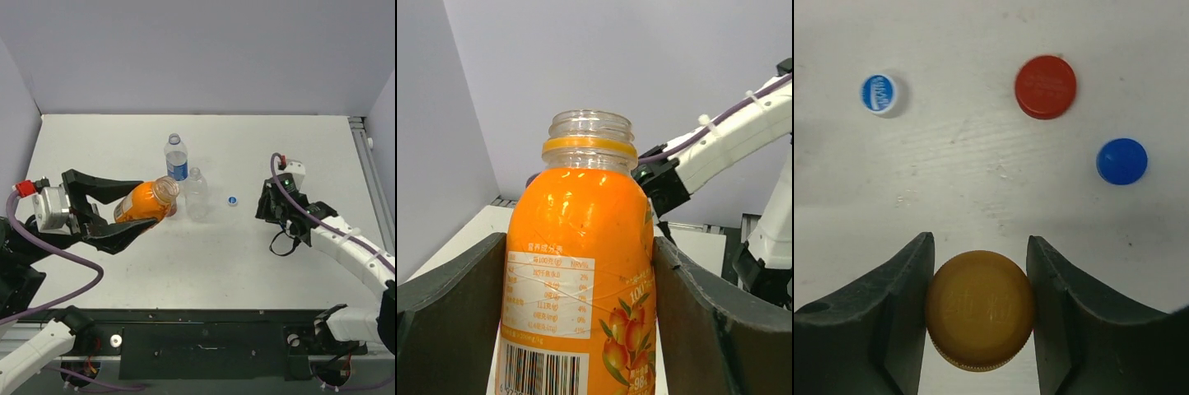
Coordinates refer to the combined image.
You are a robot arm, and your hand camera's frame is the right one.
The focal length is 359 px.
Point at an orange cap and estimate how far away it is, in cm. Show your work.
Location: (980, 308)
Opposite edges: (980, 250), (980, 371)
Apparent size = 371 - 250 = 121 px
Physical size ≈ 4.1 cm
Distance from the camera = focal length · physical size / apparent size = 359 · 4.1 / 121 = 12.2 cm
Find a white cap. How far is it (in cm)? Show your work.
Location: (882, 93)
Opposite edges: (878, 74), (878, 114)
Apparent size = 114 - 74 = 40 px
Physical size ≈ 2.6 cm
Distance from the camera = focal length · physical size / apparent size = 359 · 2.6 / 40 = 23.3 cm
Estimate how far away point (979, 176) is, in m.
0.250
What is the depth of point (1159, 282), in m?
0.235
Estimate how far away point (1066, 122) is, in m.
0.237
